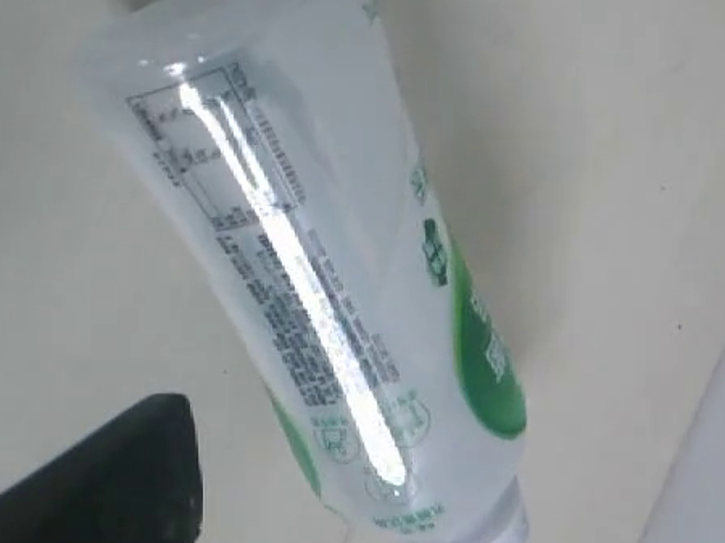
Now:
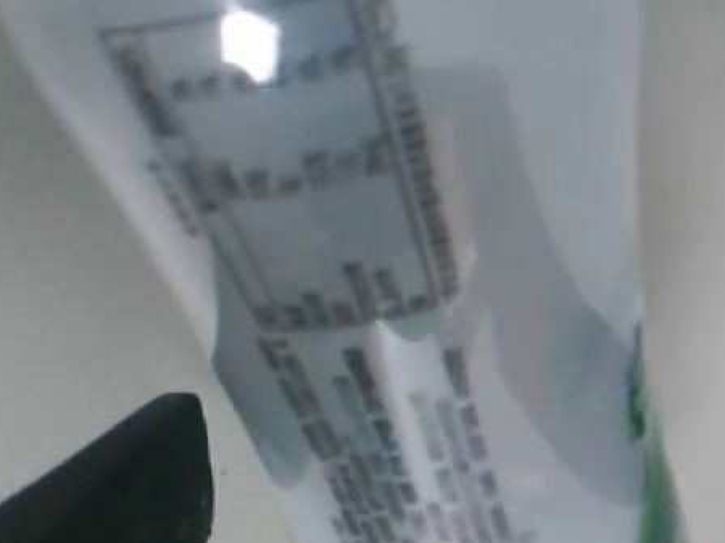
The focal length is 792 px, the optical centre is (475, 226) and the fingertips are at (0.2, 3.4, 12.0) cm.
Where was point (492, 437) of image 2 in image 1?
[344, 277]
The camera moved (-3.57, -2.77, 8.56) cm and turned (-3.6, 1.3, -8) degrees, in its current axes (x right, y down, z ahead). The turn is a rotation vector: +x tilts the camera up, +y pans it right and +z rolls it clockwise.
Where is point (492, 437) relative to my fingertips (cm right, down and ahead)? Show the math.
Same point in image 1: (344, 277)
Lens distortion: small
With the camera's turn undone = (344, 277) rotated by (3.6, -1.3, 8) degrees = (323, 207)
Parallax in y = 207 - 437 = -230 px
Pixels from centre = 207 - 226 = -19 px
Depth = (focal length × move down - pixels from centre × move ahead) / parallax = (792 × (-2.77) - (-19) × 8.56) / (-230) = (-2193.84 - (-162.64)) / (-230) = -2031.2 / (-230) = 8.8 cm
Right of the camera = (x - centre x) × depth / focal length = (492 - 475) × 8.8 / 792 = 0.2 cm
Down from the camera = (y - centre y) × depth / focal length = (437 - 226) × 8.8 / 792 = 2.3 cm
Offset = (right, down, depth) - fingertips = (0.2, 2.3, 8.8) - (0.2, 3.4, 12.0) = (0.0, -1.1, -3.2) cm
If I closed now, would that point be between the fingertips? no
